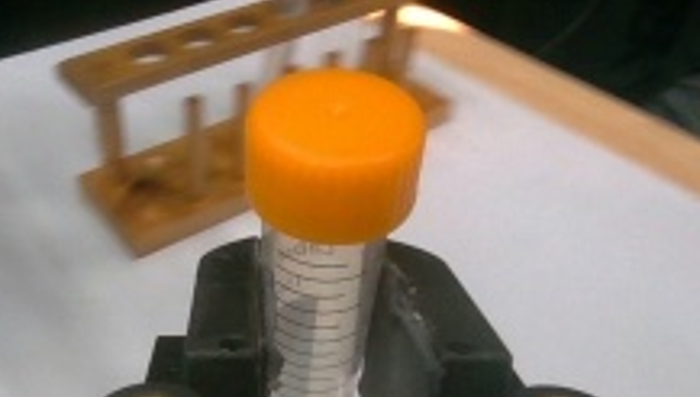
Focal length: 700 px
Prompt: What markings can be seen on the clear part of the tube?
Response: Dark horizontal graduation lines.

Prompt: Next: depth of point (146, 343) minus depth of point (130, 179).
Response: -72 millimeters

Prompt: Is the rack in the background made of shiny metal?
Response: No, it looks wooden.

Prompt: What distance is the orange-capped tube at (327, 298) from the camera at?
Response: 78 millimeters

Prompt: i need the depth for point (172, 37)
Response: 369 millimeters

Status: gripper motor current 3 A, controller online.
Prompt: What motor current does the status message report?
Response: The status message reports a gripper motor current of 3 A.

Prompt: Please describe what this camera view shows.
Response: A clear tube with an orange screw cap is held upright between the dark jaws of a gripper. Behind it, a wooden rack with holes and pegs stands on a white surface. A light wooden edge runs along the right side, with a dark area beyond it.

